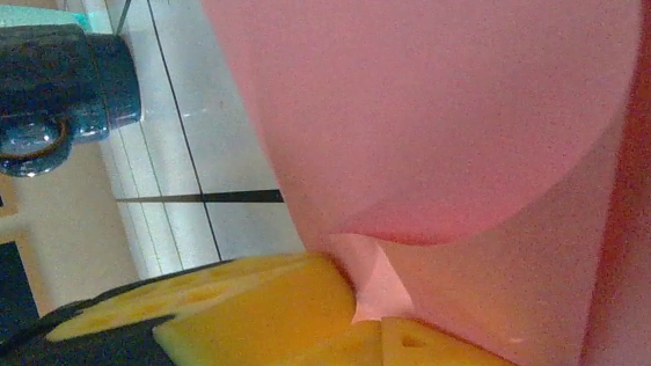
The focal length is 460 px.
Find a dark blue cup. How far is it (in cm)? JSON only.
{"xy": [67, 79], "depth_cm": 22.9}
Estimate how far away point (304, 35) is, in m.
0.097
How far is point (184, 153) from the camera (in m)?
0.208
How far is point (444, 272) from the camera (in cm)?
7.9
